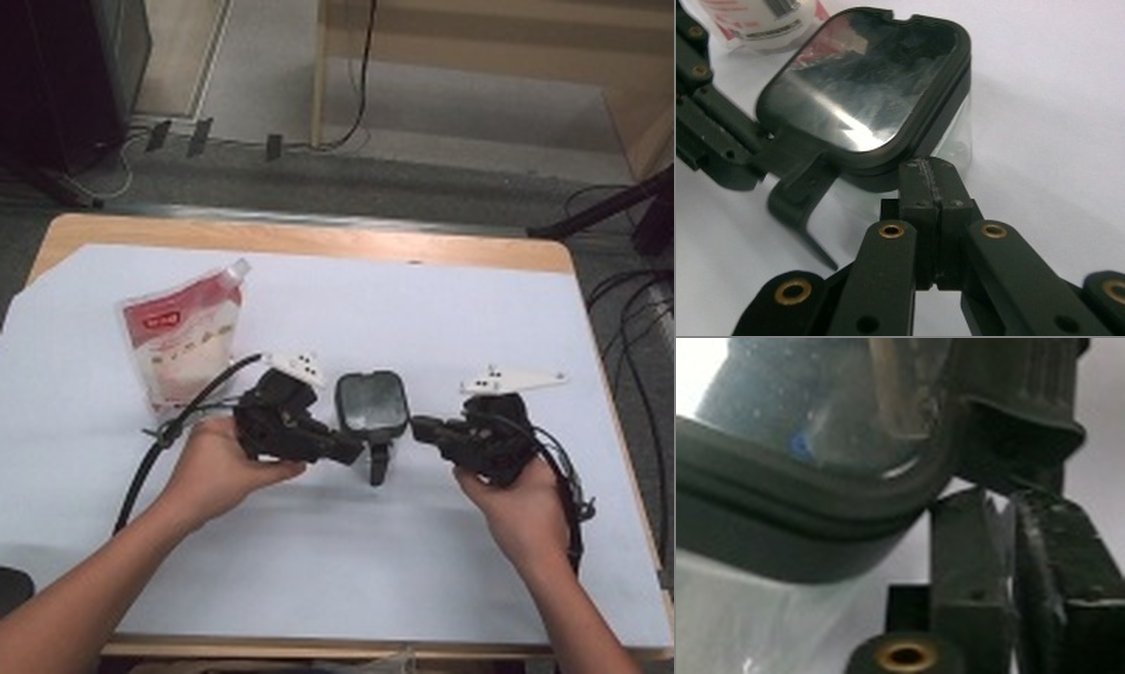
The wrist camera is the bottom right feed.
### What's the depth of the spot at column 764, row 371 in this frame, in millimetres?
About 88 millimetres

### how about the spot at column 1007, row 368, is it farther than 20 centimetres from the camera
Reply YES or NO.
NO

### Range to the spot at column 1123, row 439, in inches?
About 9.4 inches

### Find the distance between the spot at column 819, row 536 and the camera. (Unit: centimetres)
About 8.5 centimetres

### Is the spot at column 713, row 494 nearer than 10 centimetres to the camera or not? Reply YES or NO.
YES

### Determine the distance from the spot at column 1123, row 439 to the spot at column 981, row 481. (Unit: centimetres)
About 14.4 centimetres

